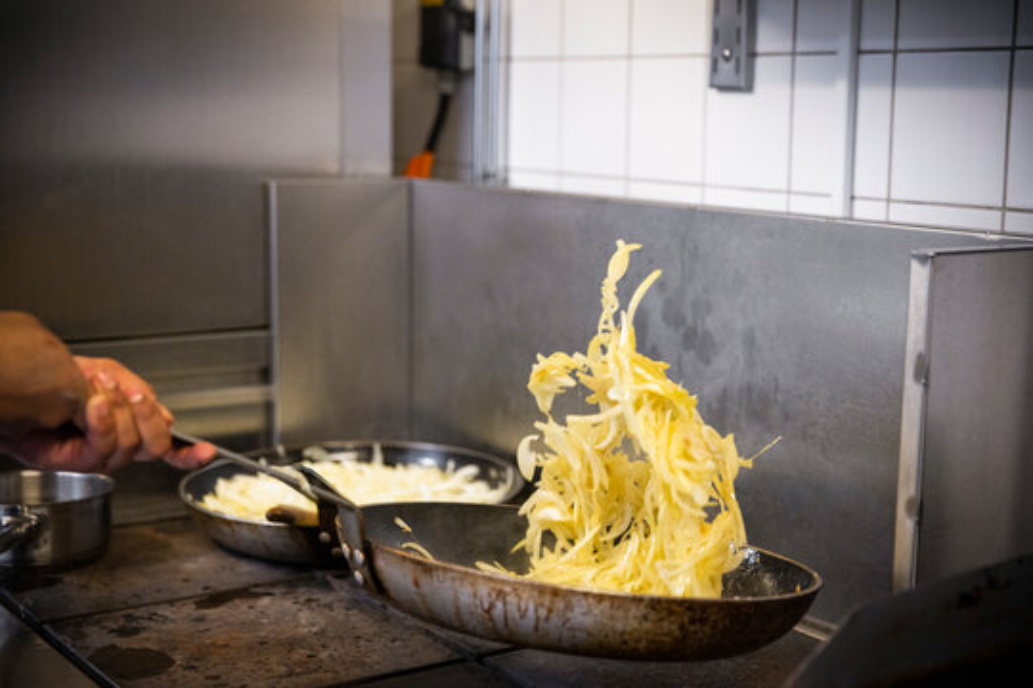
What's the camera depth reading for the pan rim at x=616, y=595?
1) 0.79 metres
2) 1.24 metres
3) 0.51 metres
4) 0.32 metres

2

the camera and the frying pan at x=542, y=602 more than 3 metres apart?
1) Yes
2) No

2

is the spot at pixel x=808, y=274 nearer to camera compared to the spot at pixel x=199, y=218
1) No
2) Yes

2

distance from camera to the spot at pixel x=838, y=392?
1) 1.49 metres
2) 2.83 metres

1

